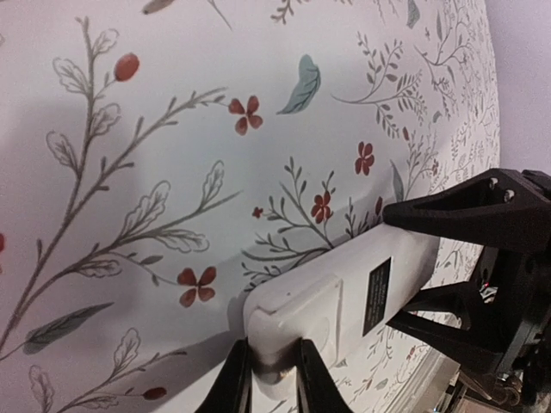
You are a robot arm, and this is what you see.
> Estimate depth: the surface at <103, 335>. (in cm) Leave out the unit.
6.7
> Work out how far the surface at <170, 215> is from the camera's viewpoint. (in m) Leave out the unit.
0.077
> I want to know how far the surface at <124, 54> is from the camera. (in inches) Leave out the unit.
2.4
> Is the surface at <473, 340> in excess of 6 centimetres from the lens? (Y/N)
Y
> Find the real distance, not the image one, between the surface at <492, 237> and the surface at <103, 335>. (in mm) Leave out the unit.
146
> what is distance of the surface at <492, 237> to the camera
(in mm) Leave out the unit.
100
